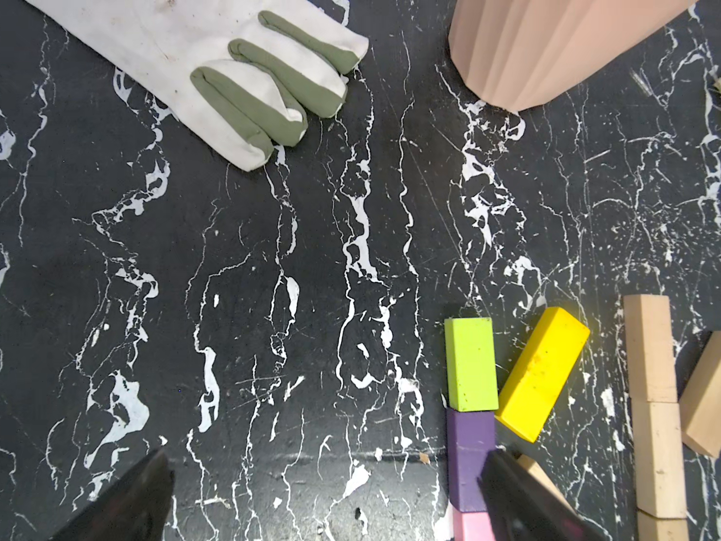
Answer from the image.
The side-to-side move that centers the gripper on the lime green block at (x=470, y=341) is 0.10m right.
The forward offset of the purple block at (x=470, y=428) from the gripper's fingertips along the tool axis is 0.10m.
The arm's lateral step to align the jaws with the purple block at (x=470, y=428) is 0.09m right.
The estimated depth of the lime green block at (x=470, y=341) from the camera is 0.23m.
